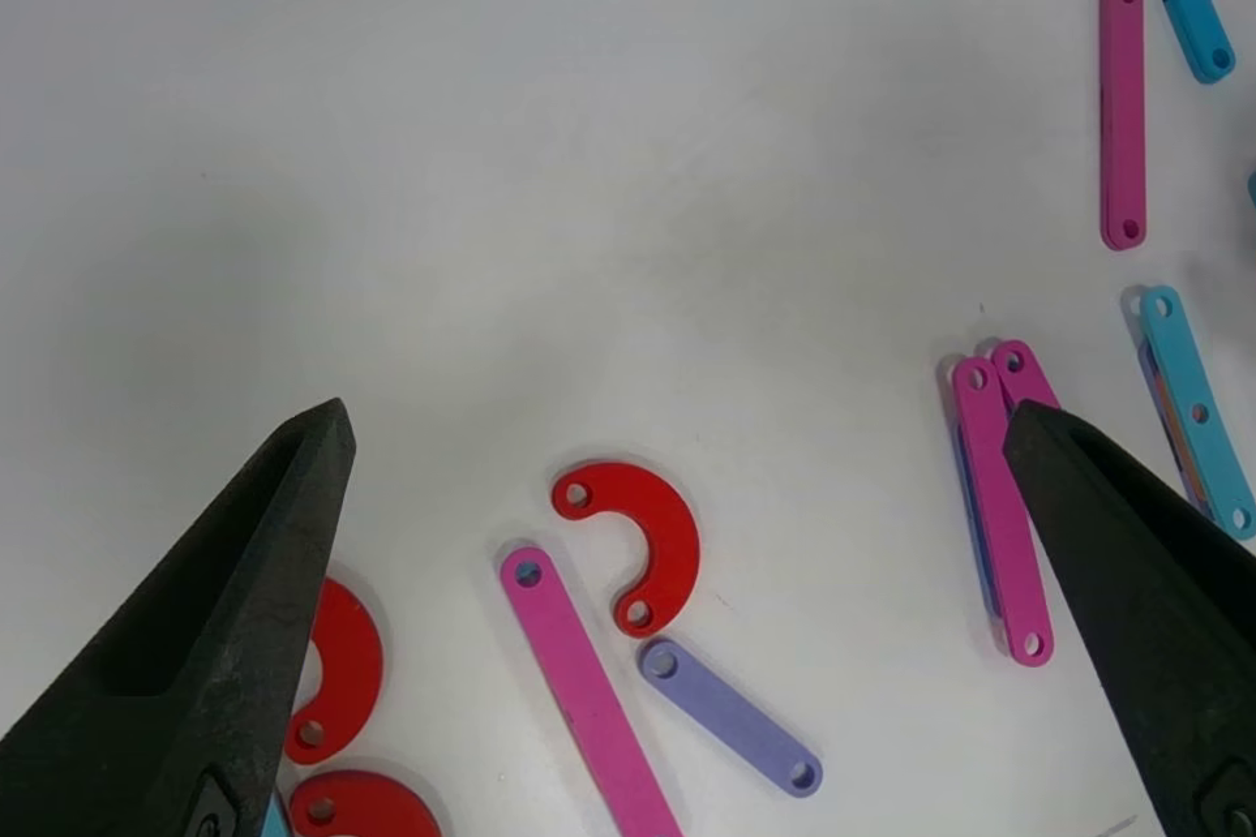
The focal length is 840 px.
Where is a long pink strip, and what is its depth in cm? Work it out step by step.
Location: (978, 395)
Opposite edges: (971, 357), (1033, 665)
Span in the image = √((1033 - 971)² + (665 - 357)²) = 314 px
Physical span ≈ 13.1 cm
Depth = focal length × physical span / span in the image = 840 × 13.1 / 314 = 35.0 cm
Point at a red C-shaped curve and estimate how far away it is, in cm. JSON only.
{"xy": [603, 486], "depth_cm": 32.1}
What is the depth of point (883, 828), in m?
0.34
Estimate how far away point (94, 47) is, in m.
0.30
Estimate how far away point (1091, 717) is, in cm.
36.1
